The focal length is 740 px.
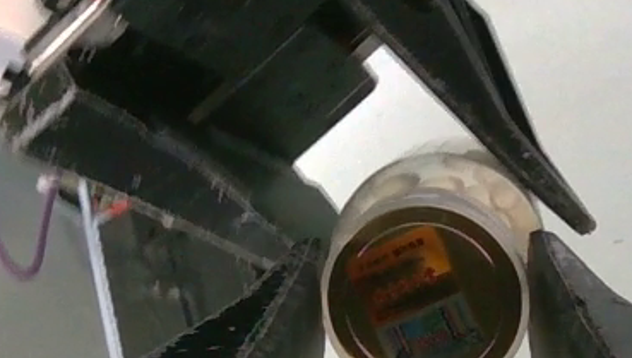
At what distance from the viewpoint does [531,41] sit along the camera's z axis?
500mm

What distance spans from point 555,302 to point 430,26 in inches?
3.12

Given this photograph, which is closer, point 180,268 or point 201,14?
point 201,14

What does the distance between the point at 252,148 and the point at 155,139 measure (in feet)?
0.160

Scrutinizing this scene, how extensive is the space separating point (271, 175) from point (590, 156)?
1.000 feet

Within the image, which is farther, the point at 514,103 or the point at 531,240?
the point at 514,103

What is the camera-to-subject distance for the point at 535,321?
0.130 metres

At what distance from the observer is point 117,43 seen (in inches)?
6.87

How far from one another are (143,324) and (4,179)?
0.221 m

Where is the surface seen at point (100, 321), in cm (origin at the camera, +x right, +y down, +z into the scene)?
(-16.0, 10.8, 59.5)

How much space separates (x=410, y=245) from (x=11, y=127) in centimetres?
8.8

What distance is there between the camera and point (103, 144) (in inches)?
6.68

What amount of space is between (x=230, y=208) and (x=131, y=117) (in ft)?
0.112

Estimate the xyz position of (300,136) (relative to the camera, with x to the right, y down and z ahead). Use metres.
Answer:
(-0.004, -0.013, 0.230)

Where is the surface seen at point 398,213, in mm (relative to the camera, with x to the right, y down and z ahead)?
(16, 6, 138)

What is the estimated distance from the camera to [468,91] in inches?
6.87

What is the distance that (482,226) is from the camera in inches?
5.31

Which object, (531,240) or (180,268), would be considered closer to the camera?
(531,240)

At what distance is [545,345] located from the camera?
0.113 meters

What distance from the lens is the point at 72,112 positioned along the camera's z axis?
16.1 cm

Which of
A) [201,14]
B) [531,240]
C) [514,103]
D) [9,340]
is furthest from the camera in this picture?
[9,340]

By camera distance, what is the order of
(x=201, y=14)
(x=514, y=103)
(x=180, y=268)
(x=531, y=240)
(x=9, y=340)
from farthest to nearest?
(x=9, y=340) > (x=180, y=268) > (x=514, y=103) > (x=201, y=14) > (x=531, y=240)

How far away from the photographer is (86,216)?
2.089ft
